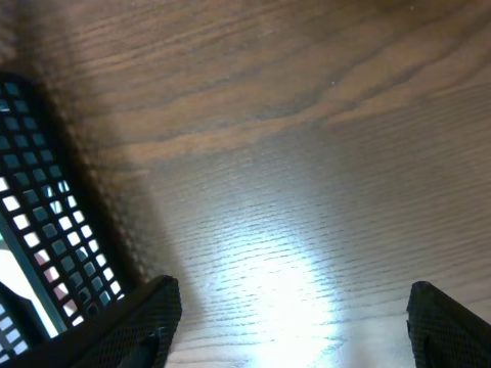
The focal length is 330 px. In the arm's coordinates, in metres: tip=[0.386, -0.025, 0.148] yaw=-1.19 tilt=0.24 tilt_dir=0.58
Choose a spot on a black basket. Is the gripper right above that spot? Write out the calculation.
Black basket: pixel (32, 193)
Going straight down, the gripper lands at: (303, 187)
Error right in the picture ≈ -0.175 m
Error up in the picture ≈ 0.004 m
Picture right, in the arm's axes = (cos(yaw), sin(yaw)) = (cos(-1.19), sin(-1.19)) = (0.372, -0.928)
Picture up, in the arm's axes = (-sin(yaw), cos(yaw)) = (0.928, 0.372)
Move = error right · picture right + error up · picture up = -0.175 · (0.372, -0.928) + 0.004 · (0.928, 0.372) = (-0.061, 0.164) m
New position = tip + move = (0.386, -0.025) + (-0.061, 0.164) = (0.325, 0.139) m
Length of the move = √((-0.061)² + 0.164²) = 0.175 m
Lined up (within 0.02 m)? 0.175 ≥ 0.02, so no
